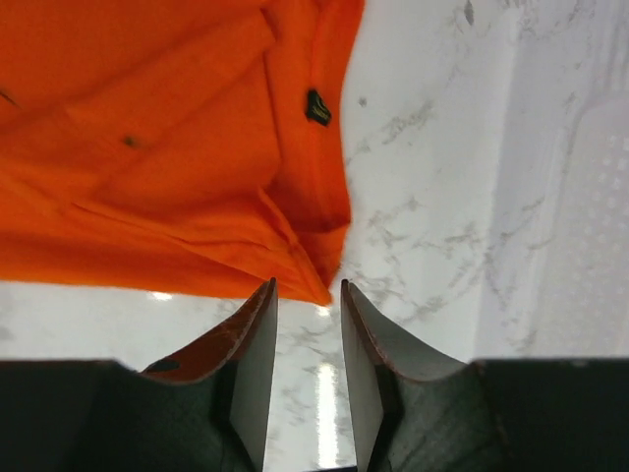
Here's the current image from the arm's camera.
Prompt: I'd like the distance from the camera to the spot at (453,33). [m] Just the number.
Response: 0.229

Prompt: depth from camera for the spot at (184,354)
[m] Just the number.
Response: 0.081

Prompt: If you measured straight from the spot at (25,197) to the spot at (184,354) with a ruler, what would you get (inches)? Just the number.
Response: 7.8

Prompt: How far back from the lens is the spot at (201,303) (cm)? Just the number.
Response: 27.1

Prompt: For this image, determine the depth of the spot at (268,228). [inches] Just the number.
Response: 8.8

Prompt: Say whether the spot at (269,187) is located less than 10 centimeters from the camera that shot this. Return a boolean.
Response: false

